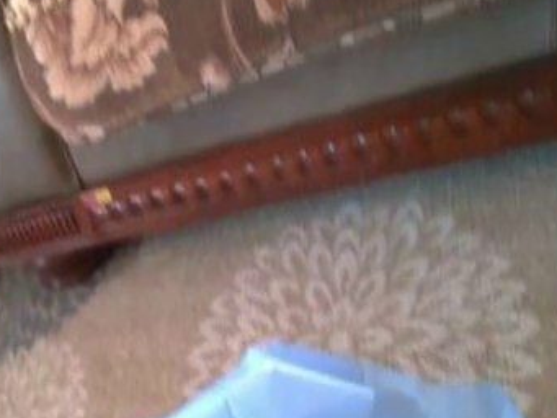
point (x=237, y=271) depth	87 centimetres
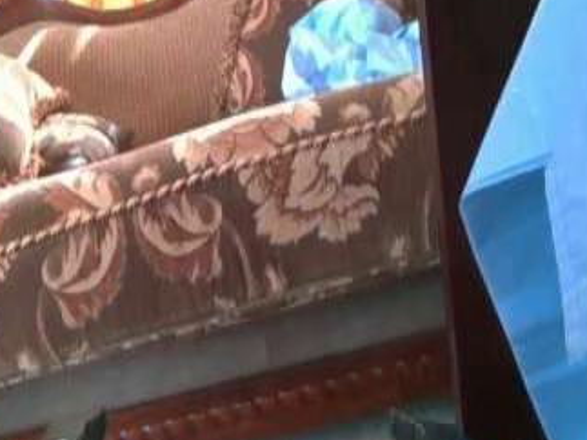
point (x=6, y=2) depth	172 centimetres
